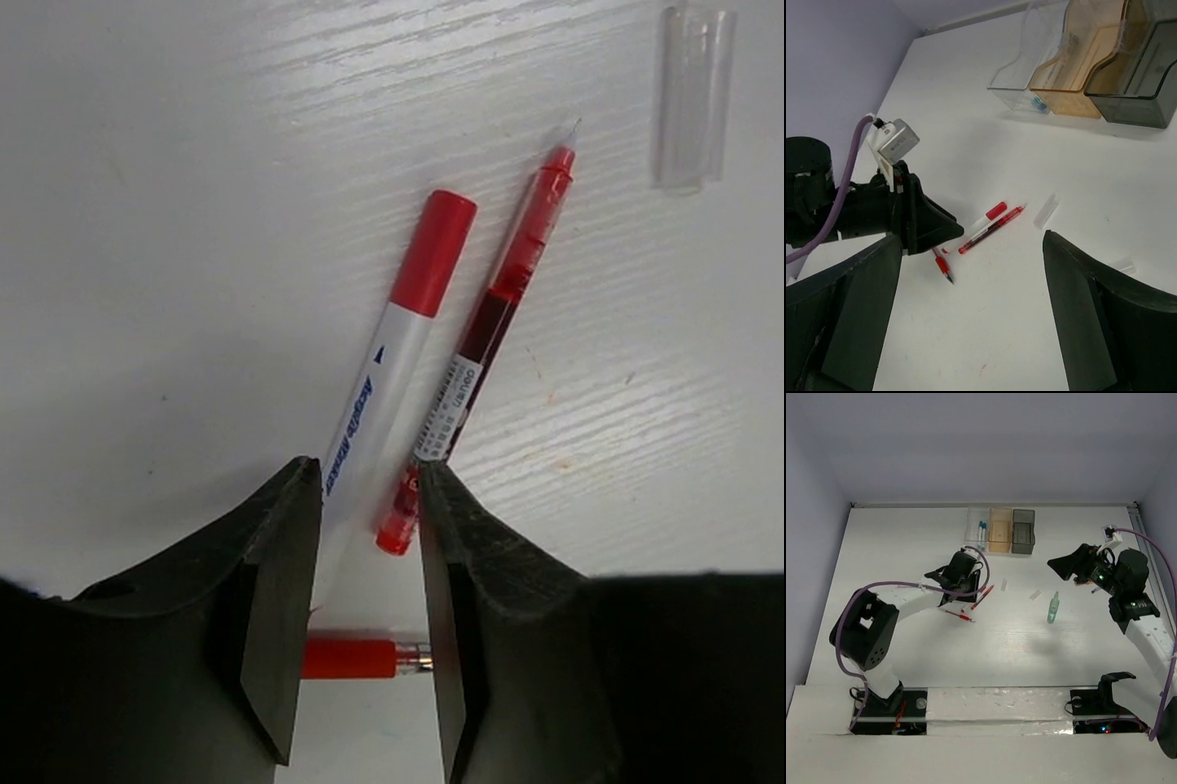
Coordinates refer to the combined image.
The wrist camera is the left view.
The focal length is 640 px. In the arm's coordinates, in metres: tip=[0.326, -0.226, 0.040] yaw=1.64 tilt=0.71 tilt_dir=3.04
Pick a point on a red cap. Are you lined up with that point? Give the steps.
Red cap: at (435, 255)
Where the gripper would land if it went straight down: (356, 443)
Error right in the image ≈ 0.019 m
Error up in the image ≈ 0.050 m
Image right, in the arm's axes = (cos(yaw), sin(yaw)) = (cos(1.64), sin(1.64)) = (-0.069, 0.998)
Image up, in the arm's axes = (-sin(yaw), cos(yaw)) = (-0.998, -0.069)
Move = error right × image right + error up × image up = 0.019 × (-0.069, 0.998) + 0.050 × (-0.998, -0.069) = (-0.051, 0.016) m
Target = tip + move = (0.326, -0.226) + (-0.051, 0.016) = (0.275, -0.210) m
Distance to move = √((-0.051)² + 0.016²) = 0.053 m
Lined up (within 0.02 m)? 0.053 ≥ 0.02, so no
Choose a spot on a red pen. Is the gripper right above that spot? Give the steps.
Red pen: at (494, 318)
Where the gripper would land if it went straight down: (356, 443)
Error right in the image ≈ 0.035 m
Error up in the image ≈ 0.034 m
Image right, in the arm's axes = (cos(yaw), sin(yaw)) = (cos(1.64), sin(1.64)) = (-0.069, 0.998)
Image up, in the arm's axes = (-sin(yaw), cos(yaw)) = (-0.998, -0.069)
Move = error right × image right + error up × image up = 0.035 × (-0.069, 0.998) + 0.034 × (-0.998, -0.069) = (-0.036, 0.033) m
Target = tip + move = (0.326, -0.226) + (-0.036, 0.033) = (0.290, -0.193) m
Distance to move = √((-0.036)² + 0.033²) = 0.049 m
Lined up (within 0.02 m)? 0.049 ≥ 0.02, so no
